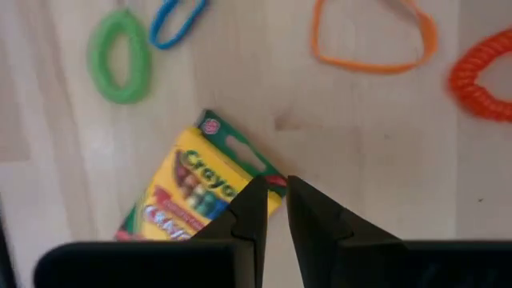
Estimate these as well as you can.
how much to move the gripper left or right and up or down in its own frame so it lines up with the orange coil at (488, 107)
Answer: Right 0.102 m, up 0.028 m.
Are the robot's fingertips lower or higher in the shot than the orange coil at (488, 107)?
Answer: Lower.
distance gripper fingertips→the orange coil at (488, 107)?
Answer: 0.109 m.
